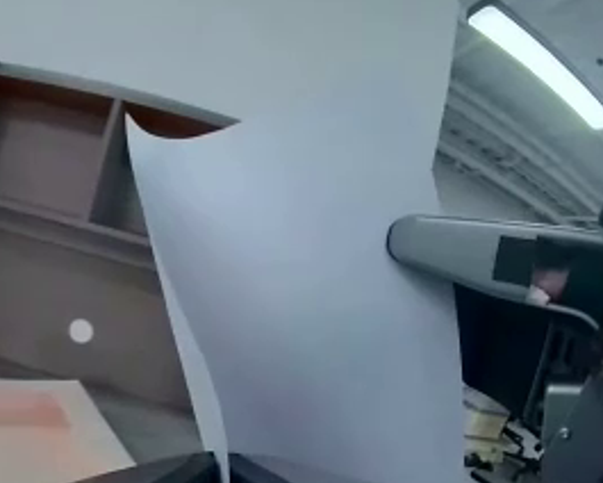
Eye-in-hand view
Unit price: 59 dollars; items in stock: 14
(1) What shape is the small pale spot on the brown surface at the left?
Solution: It is round.
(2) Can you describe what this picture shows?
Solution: A close-up view shows a large pale sheet, with brown compartments on the left and a grey mechanical arm and a bright ceiling light on the right.
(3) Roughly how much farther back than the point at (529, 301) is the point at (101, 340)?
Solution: 18.0 inches more distance.
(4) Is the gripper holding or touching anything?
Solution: It appears to be holding the edge of a thin white sheet between the dark tips at the bottom.
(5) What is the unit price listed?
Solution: The unit price is 59 dollars.
